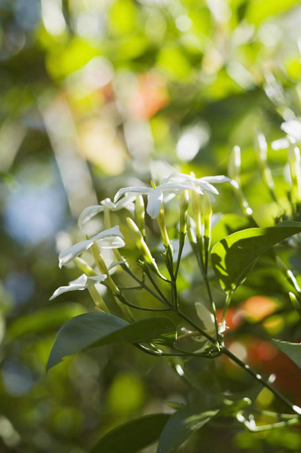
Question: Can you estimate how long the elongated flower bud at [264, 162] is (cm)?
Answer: approx. 3.3cm

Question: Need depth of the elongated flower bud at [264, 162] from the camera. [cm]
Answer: approx. 35.0cm

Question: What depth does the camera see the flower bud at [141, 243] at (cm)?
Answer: approx. 29.6cm

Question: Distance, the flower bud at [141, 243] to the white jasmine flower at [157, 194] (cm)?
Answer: approx. 2.2cm

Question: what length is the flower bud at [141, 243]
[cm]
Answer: approx. 2.5cm

